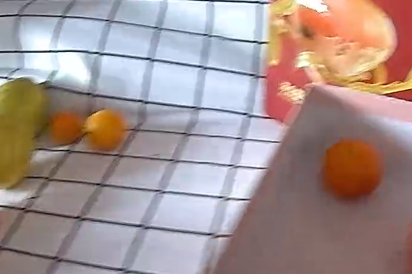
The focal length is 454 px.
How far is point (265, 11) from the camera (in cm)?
39.7
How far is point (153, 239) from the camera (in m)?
0.292
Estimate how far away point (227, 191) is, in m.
0.330
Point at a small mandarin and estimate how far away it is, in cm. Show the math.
Pixel: (353, 167)
Opposite edges: (352, 138), (352, 199)
Size in pixels = 199 - 138 = 61 px
Actual size: about 4.3 cm
Distance = focal length * actual size / size in pixels = 454 * 4.3 / 61 = 32.0 cm
